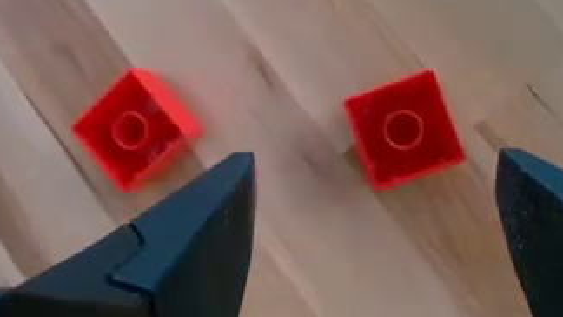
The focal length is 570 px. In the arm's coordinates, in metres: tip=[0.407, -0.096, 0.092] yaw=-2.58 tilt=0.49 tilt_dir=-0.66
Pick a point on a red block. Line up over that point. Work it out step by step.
Red block: at (409, 143)
Where the gripper would land: (405, 156)
Offset right in the picture ≈ 0.002 m
Offset up in the picture ≈ 0.005 m
Picture right, in the arm's axes = (cos(yaw), sin(yaw)) = (cos(-2.58), sin(-2.58)) = (-0.846, -0.533)
Picture up, in the arm's axes = (-sin(yaw), cos(yaw)) = (0.533, -0.846)
Move = offset right × picture right + offset up × picture up = 0.002 × (-0.846, -0.533) + 0.005 × (0.533, -0.846) = (0.001, -0.005) m
Target = tip + move = (0.407, -0.096) + (0.001, -0.005) = (0.408, -0.101) m
Length of the move = √(0.001² + (-0.005)²) = 0.005 m
Lined up before moving (within 0.02 m)? 0.005 < 0.02, so yes
